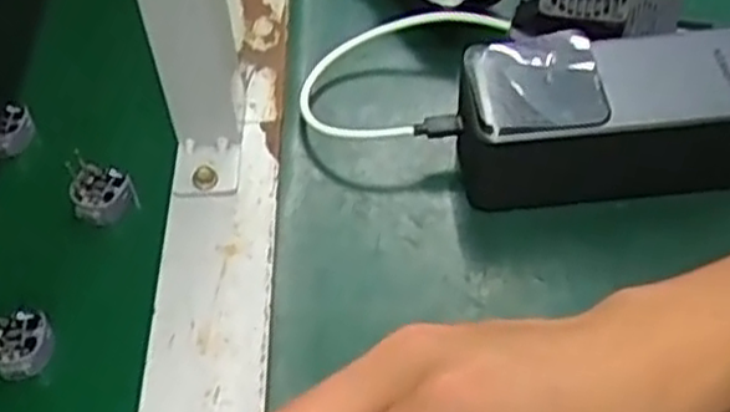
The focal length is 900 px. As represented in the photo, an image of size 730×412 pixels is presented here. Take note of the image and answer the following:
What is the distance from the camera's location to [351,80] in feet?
1.51

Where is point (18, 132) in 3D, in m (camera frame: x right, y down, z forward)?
(-0.171, -0.036, 0.443)

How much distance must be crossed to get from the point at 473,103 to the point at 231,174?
116mm

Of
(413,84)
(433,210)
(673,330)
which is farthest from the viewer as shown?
(413,84)

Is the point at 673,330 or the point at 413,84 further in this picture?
the point at 413,84

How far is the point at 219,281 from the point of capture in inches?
15.26

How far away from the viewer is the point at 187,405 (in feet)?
1.15

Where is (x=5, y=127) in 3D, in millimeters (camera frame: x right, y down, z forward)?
(-177, -39, 443)

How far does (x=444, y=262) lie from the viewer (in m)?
0.39

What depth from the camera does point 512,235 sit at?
401 mm

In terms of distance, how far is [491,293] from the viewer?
14.78 inches

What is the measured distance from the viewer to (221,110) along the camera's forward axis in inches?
16.31

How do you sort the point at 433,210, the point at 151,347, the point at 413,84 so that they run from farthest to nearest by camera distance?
1. the point at 413,84
2. the point at 433,210
3. the point at 151,347

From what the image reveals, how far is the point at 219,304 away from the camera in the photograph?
38.0 cm

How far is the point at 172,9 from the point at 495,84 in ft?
0.45

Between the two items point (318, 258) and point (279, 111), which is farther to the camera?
point (279, 111)

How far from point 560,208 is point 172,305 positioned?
0.568 feet

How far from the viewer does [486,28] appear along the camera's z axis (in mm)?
447

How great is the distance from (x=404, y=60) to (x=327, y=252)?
0.13 metres

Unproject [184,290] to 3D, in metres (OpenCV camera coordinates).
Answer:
(-0.076, 0.036, 0.379)

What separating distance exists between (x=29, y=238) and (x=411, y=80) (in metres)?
0.20

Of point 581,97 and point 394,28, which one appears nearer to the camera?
point 581,97

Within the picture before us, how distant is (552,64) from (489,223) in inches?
2.96
